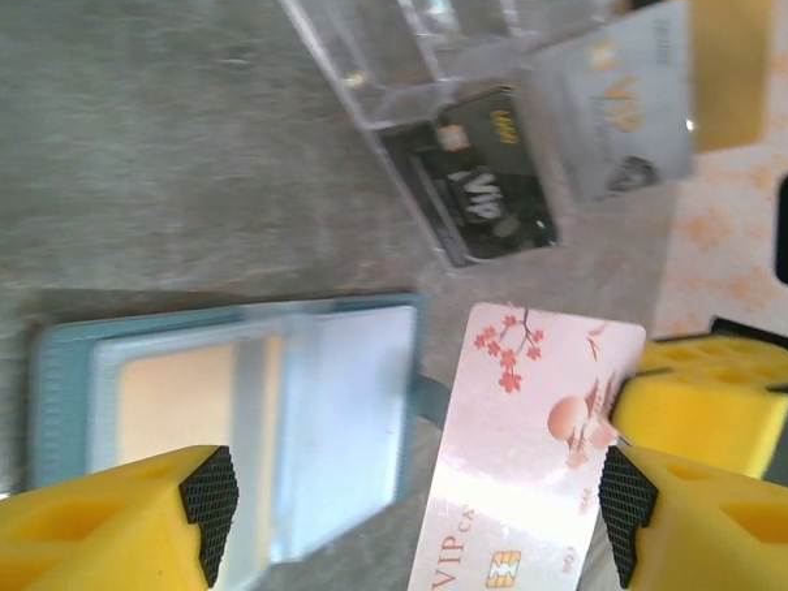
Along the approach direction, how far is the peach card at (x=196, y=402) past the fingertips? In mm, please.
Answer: ~48 millimeters
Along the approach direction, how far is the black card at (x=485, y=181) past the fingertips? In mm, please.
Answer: ~145 millimeters
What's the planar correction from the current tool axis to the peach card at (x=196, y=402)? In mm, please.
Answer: 64 millimeters to the left, 25 millimeters down
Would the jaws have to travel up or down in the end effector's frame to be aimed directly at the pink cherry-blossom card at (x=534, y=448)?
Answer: down
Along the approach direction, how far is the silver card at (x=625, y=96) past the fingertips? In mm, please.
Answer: ~153 millimeters
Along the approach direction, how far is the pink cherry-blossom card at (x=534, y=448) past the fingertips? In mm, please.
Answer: ~35 millimeters
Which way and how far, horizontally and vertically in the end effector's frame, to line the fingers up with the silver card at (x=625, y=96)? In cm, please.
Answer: 8.5 centimeters to the right, 4.9 centimeters up
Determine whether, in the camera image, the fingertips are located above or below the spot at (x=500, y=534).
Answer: above
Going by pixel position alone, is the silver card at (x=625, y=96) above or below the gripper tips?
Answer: above
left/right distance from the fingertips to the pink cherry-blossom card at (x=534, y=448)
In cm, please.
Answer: 3.2 centimeters to the right
